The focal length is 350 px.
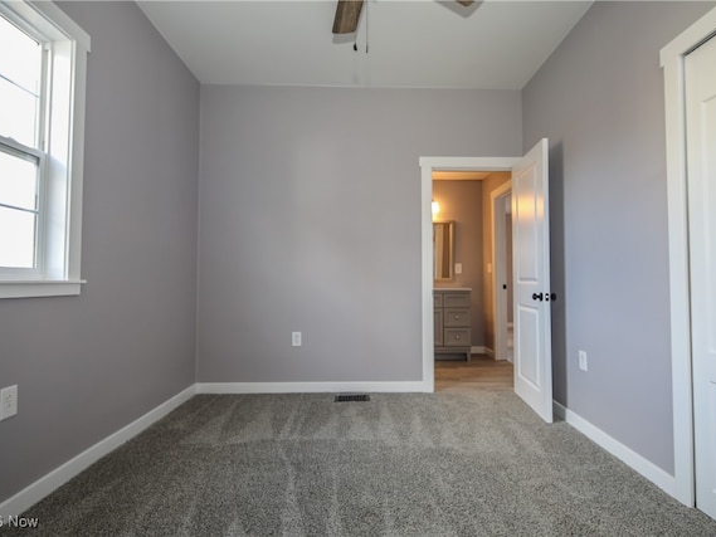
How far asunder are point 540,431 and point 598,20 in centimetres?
244

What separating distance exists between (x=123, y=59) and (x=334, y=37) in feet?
4.14

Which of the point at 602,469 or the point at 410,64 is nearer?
the point at 602,469

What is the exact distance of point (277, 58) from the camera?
2621mm

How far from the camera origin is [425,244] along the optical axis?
2.91 meters

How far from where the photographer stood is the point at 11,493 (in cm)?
140

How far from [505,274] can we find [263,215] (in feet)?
9.81

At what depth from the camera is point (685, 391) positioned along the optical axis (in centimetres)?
142

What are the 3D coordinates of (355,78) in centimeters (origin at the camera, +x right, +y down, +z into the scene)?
(-2, -154, 285)

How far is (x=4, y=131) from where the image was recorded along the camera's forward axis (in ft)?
4.84

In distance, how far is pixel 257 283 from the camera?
293cm

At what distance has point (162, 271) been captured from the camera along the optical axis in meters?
2.43

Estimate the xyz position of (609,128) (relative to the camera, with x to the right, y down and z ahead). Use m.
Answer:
(1.39, -0.77, 1.88)

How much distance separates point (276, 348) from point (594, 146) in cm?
264

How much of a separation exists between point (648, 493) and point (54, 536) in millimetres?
2354

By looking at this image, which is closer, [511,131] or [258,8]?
[258,8]

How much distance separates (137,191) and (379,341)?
1991mm

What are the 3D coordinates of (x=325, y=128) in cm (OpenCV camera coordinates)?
(-27, -117, 297)

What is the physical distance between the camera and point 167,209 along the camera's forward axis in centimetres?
250

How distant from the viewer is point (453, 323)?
4157mm

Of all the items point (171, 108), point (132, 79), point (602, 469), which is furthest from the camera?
point (171, 108)

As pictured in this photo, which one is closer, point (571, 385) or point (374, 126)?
point (571, 385)

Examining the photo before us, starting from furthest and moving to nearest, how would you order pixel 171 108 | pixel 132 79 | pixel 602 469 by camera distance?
pixel 171 108
pixel 132 79
pixel 602 469
